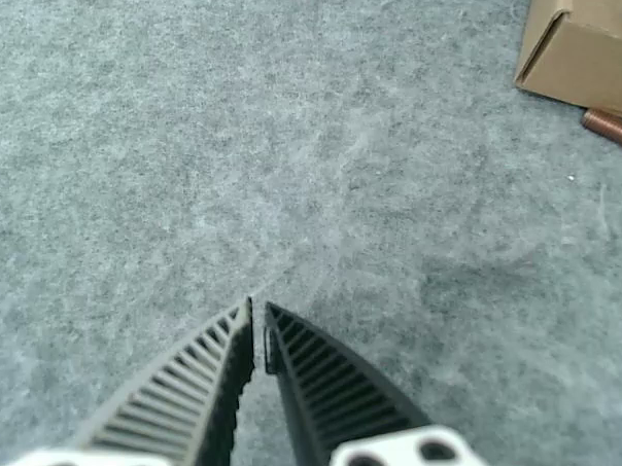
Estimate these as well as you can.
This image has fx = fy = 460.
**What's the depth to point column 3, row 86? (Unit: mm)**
~199 mm.

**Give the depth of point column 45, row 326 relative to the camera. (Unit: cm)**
~16.4 cm.

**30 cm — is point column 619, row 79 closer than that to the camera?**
Yes.

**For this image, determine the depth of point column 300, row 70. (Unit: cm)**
~19.5 cm.

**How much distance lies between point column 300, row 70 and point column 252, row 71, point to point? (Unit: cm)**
~2.0 cm.

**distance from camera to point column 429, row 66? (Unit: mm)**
~196 mm.

